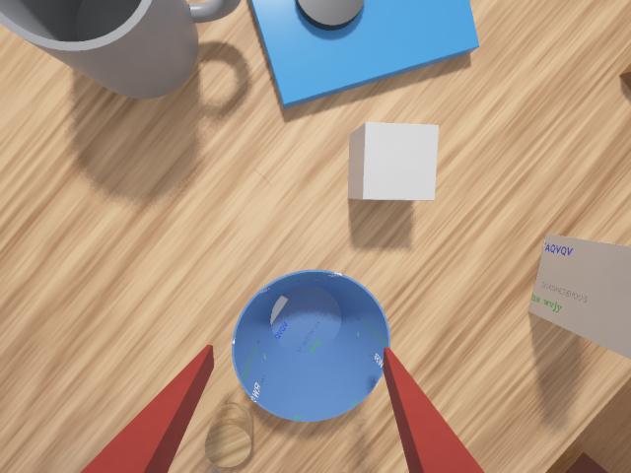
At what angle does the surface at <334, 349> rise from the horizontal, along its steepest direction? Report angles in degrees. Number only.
64
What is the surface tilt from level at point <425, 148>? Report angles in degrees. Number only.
0
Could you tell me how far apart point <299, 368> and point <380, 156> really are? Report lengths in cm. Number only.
15
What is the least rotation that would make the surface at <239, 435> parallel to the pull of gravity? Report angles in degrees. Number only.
89
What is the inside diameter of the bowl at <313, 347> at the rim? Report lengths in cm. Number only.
9
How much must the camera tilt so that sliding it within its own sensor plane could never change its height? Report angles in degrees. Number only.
10
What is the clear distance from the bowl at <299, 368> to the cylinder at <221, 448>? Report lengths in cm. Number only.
4
